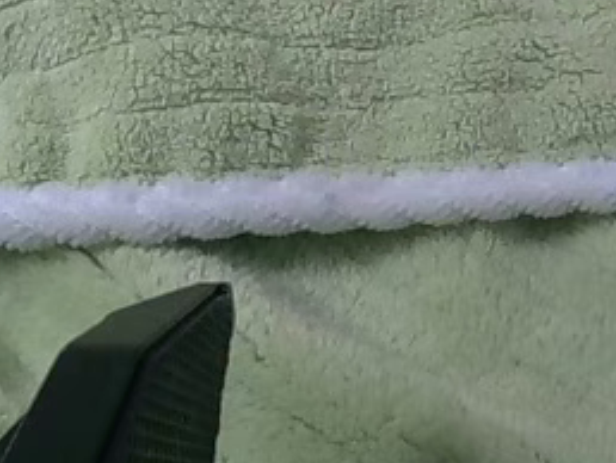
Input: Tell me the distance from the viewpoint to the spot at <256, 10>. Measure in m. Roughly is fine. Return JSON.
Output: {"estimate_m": 0.17}
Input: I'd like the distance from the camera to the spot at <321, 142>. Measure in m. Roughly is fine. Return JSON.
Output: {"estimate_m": 0.16}
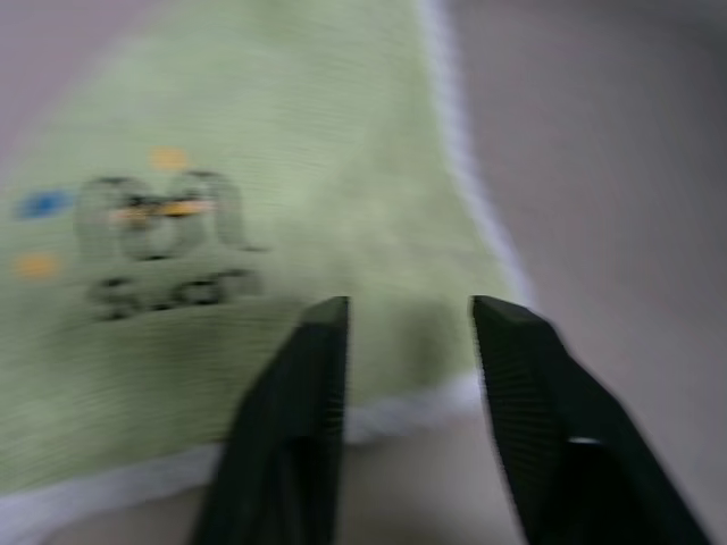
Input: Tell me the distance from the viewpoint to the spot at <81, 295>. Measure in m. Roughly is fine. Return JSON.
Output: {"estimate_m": 0.12}
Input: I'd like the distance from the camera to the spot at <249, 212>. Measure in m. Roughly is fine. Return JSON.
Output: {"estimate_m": 0.14}
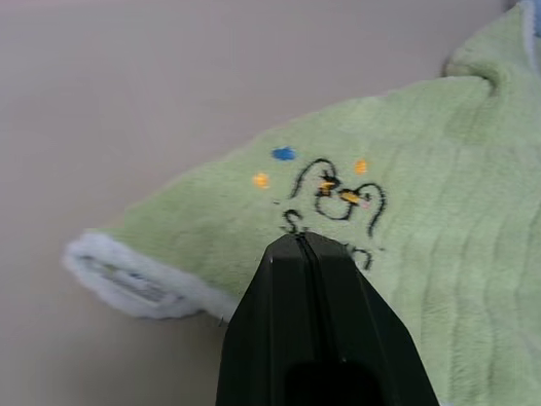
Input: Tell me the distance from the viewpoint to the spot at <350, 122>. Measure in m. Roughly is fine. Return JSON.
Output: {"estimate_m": 0.22}
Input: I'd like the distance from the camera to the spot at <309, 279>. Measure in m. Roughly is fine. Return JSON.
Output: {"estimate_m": 0.07}
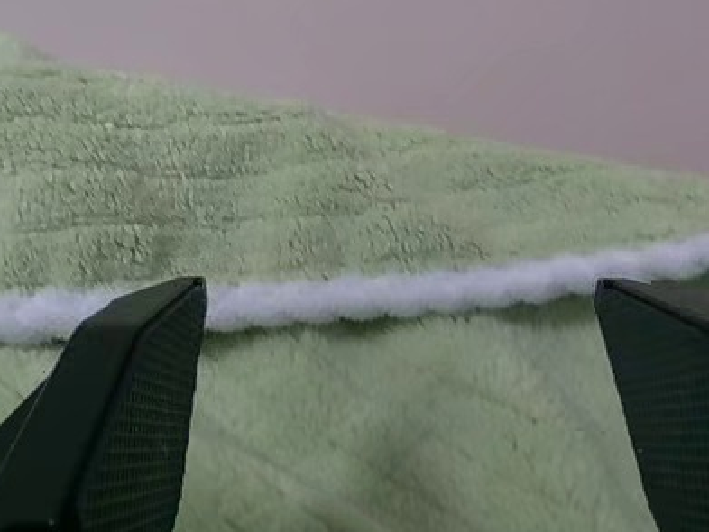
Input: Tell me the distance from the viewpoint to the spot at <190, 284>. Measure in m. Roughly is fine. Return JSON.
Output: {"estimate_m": 0.10}
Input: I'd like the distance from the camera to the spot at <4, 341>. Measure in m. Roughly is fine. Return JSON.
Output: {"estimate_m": 0.13}
